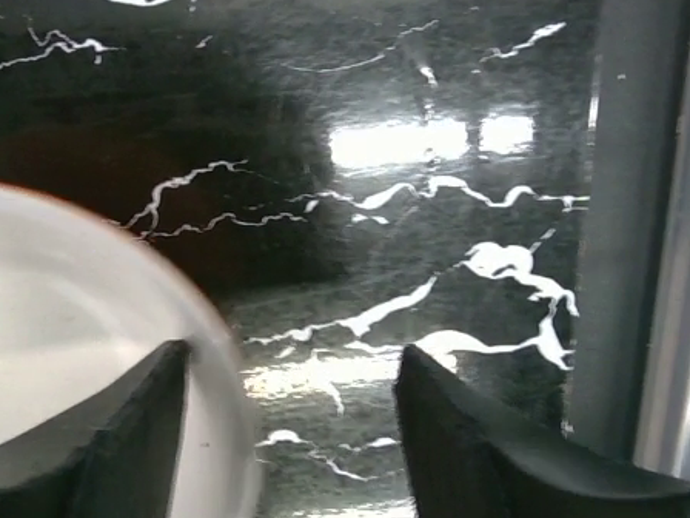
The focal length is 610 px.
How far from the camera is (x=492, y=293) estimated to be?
18.7cm

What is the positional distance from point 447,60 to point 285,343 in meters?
0.091

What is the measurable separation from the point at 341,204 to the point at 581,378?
0.117 meters

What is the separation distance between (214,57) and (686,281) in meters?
0.167

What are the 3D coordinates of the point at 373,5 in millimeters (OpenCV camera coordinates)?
(7, -65, 157)

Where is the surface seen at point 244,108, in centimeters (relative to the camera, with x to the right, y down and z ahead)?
(-2.7, -3.9, 15.7)

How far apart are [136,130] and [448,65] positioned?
8.4 centimetres

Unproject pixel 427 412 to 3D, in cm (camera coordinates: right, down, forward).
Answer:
(1.6, 3.0, 11.7)

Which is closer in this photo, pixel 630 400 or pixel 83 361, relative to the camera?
pixel 83 361

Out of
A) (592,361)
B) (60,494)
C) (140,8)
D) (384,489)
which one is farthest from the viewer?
(592,361)

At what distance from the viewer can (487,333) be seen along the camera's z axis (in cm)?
19.1

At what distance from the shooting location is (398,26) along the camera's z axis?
16.0cm

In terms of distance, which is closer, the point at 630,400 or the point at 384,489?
the point at 384,489

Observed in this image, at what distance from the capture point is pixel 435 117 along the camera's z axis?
0.552 feet

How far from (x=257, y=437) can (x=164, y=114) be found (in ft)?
0.328

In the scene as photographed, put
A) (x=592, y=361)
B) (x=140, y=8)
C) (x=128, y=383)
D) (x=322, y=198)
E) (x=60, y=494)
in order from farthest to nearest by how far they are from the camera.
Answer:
(x=592, y=361)
(x=322, y=198)
(x=140, y=8)
(x=128, y=383)
(x=60, y=494)

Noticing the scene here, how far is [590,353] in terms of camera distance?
221 mm

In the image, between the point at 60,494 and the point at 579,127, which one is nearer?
the point at 60,494

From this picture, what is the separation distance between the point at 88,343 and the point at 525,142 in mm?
133

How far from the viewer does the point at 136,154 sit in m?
0.155

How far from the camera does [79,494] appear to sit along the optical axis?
71mm

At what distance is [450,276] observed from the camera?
0.600ft

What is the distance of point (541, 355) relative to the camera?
0.197 meters
